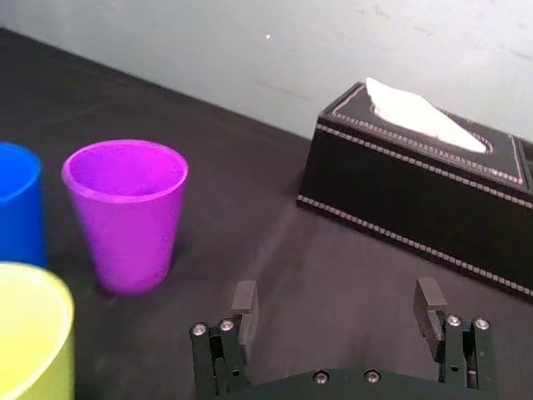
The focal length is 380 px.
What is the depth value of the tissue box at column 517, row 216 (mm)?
About 288 mm

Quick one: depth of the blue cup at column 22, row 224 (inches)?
About 7.4 in

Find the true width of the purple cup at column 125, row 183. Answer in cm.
About 5.7 cm

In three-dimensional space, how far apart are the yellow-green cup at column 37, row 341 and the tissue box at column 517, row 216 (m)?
About 0.306 m

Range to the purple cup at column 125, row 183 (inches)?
About 9.8 in

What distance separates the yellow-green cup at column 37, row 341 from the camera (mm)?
About 160 mm

